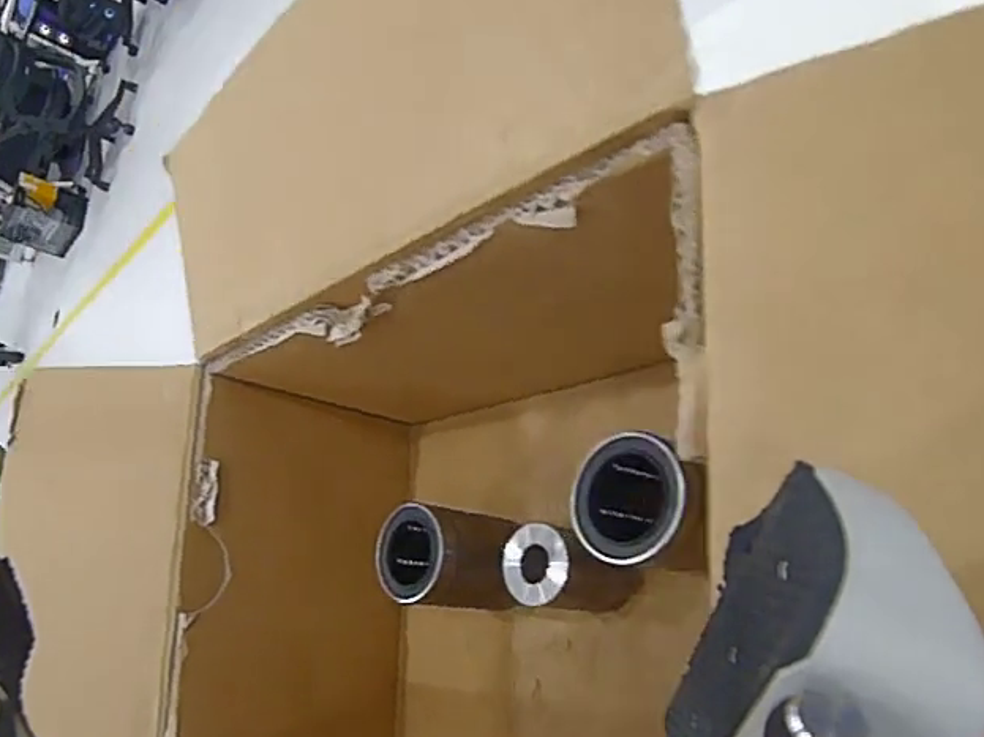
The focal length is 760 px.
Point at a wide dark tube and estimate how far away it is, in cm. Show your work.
Location: (640, 502)
Endpoints: (638, 433), (638, 565)
Apparent span = 565 − 433 = 132 px
Physical span ≈ 5.0 cm
Depth = focal length × physical span / apparent span = 760 × 5.0 / 132 = 28.8 cm
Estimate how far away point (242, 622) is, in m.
0.42
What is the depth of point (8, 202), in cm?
437.5
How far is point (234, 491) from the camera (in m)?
0.42
